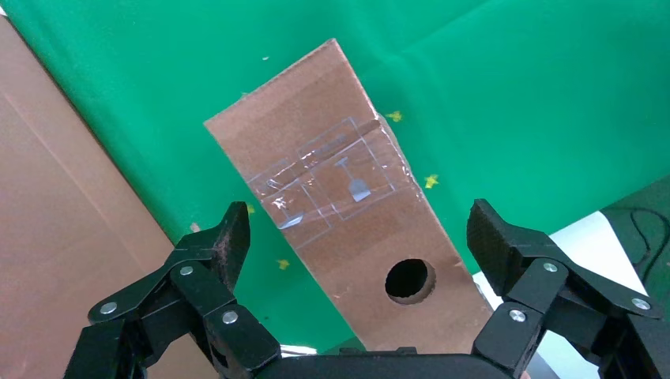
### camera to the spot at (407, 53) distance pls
13.0 inches.

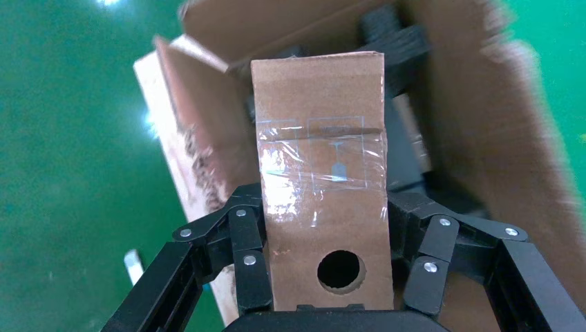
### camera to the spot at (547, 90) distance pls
14.8 inches.

